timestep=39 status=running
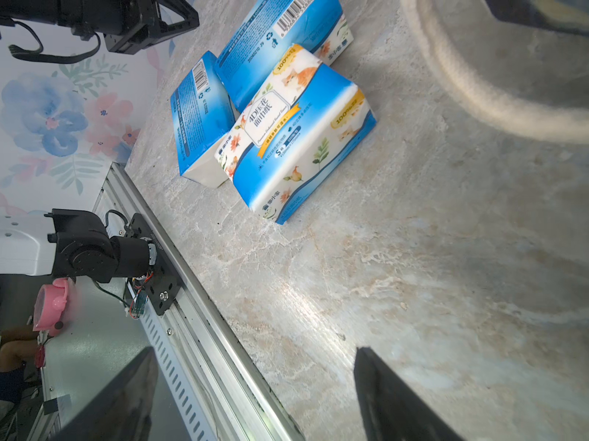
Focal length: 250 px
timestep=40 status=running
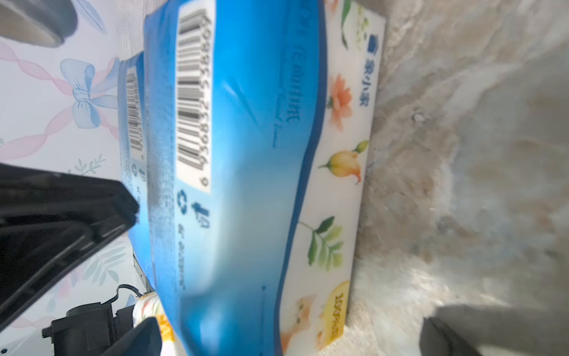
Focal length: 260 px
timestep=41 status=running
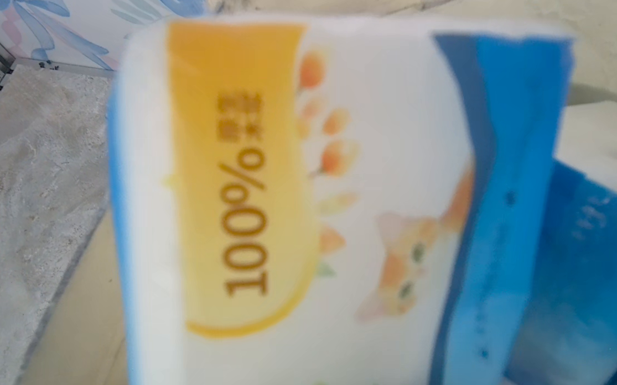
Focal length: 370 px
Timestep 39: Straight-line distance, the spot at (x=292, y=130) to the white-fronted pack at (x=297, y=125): 0.2in.
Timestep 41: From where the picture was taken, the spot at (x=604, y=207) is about 4.0in away.
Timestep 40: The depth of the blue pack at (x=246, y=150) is 3.0in.
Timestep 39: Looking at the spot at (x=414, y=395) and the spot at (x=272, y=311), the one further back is the spot at (x=272, y=311).
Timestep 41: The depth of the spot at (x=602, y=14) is 7.0in.
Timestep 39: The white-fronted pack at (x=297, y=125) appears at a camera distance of 8.8in.
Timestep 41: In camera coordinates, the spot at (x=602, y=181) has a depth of 4.0in.
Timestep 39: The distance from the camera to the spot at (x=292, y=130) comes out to 8.8in.
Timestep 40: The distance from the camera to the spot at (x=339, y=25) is 3.4in.
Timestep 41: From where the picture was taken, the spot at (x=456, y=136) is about 2.2in away.
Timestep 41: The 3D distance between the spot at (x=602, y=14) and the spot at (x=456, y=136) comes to 7.1in.
